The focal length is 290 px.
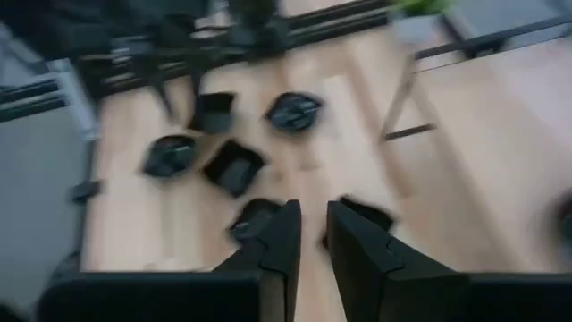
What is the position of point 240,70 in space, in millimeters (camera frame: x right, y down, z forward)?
(-93, -192, 603)

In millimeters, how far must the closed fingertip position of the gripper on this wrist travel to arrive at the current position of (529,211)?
272

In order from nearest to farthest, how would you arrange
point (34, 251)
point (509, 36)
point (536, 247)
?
point (536, 247), point (509, 36), point (34, 251)

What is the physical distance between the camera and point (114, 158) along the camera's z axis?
536mm

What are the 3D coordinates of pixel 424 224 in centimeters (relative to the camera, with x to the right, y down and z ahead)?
(20.1, 9.1, 41.8)

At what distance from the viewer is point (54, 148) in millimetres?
565

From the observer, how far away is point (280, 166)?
48.8cm

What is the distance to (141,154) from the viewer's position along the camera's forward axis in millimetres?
533

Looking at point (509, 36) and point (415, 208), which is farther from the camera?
point (415, 208)

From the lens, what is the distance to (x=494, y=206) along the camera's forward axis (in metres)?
0.276

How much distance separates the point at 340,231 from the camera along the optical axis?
0.283 ft

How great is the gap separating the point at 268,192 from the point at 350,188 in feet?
0.430

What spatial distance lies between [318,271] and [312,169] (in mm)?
159

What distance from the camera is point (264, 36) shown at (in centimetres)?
58.3

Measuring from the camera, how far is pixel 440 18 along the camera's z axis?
0.589 metres

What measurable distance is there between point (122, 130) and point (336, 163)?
0.418 m

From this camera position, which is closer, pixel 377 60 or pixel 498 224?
pixel 498 224

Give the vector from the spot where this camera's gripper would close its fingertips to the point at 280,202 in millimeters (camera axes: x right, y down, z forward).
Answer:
(-19, 45, 350)

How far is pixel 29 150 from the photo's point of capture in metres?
0.569

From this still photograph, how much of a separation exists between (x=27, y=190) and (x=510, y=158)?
0.744 m

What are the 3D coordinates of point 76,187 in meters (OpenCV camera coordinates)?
(-0.370, 0.044, 0.508)

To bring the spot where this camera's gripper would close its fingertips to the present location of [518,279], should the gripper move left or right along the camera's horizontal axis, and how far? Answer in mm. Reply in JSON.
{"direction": "right", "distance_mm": 18}

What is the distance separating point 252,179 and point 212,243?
0.385 ft

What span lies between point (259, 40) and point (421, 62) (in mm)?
335

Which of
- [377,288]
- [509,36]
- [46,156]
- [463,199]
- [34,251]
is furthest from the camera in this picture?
[46,156]

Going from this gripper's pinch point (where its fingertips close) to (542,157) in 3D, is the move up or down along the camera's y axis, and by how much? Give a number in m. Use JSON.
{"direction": "up", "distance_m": 0.023}

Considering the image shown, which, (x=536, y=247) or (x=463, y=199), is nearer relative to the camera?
(x=536, y=247)
